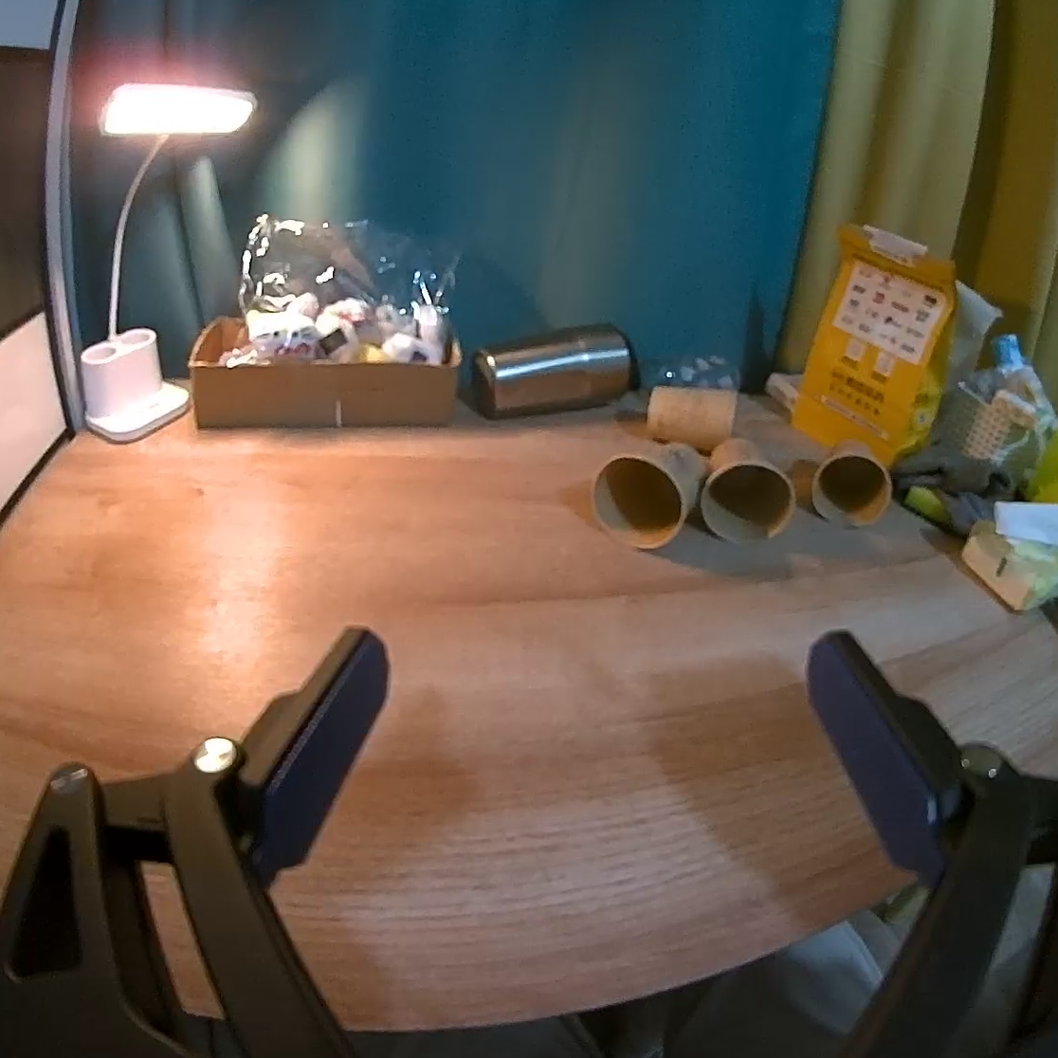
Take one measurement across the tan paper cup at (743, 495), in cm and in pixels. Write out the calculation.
Real size ≈ 7.5 cm
Endpoints: (711, 531), (772, 463)
Size in pixels = √((772 - 711)² + (531 - 463)²) = 91 px
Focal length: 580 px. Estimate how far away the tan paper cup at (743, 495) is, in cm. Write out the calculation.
Distance from the camera = focal length × real size / size in pixels = 580 × 7.5 / 91 = 47.8 cm
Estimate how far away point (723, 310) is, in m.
0.691
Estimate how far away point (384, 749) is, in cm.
25.2
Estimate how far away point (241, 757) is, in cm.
6.7
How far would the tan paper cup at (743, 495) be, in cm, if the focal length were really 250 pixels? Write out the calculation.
Distance from the camera = focal length × real size / size in pixels = 250 × 7.5 / 91 = 20.6 cm
